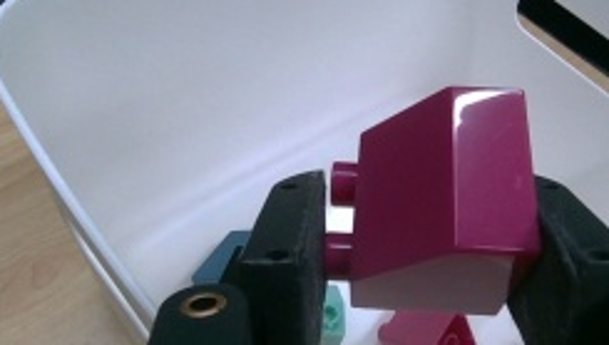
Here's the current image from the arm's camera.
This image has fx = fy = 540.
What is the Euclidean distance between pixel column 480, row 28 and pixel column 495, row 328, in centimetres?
roughly 17.5 cm

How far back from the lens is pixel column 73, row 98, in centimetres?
The depth is 20.1 cm.

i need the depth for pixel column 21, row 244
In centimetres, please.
It's about 27.9 cm away.

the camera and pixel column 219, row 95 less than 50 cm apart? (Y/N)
Y

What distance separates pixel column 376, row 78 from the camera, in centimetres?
Estimated at 33.8 cm.

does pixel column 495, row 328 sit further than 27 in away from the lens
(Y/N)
N

